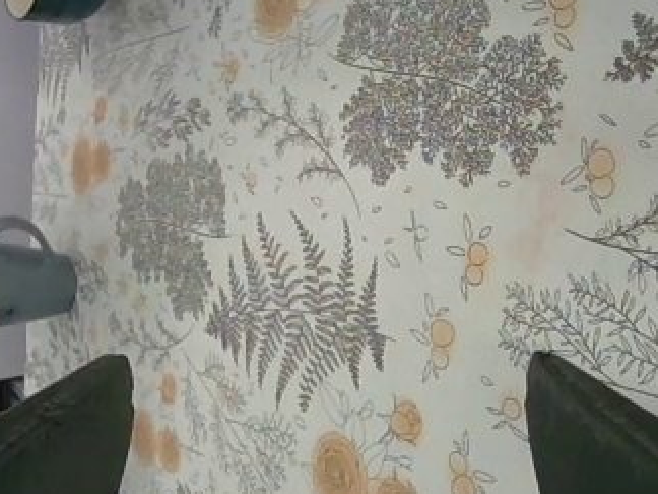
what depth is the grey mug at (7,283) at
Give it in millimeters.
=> 592 millimeters.
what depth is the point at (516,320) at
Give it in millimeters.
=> 288 millimeters.
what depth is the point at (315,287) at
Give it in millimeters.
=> 383 millimeters.
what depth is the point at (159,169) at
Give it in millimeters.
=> 517 millimeters.
